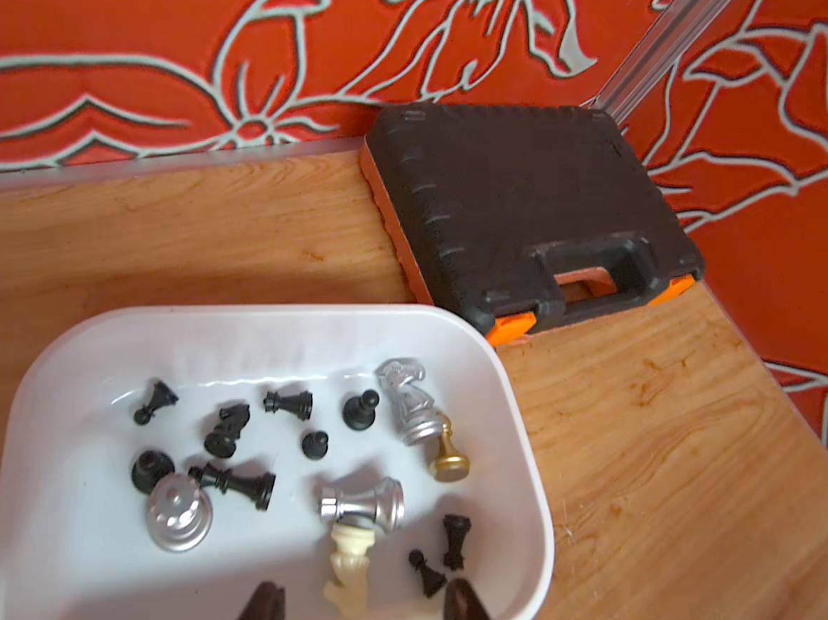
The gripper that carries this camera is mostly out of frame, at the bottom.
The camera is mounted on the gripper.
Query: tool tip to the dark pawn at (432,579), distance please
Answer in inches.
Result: That's about 7.7 in.
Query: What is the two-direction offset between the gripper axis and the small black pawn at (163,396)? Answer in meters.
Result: It's 0.109 m left and 0.059 m down in the gripper's frame.
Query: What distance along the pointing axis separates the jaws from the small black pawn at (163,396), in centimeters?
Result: Approx. 15.7 cm.
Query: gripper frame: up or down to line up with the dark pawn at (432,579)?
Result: To aim directly at the dark pawn at (432,579), the end effector must shift, in its own frame, down.
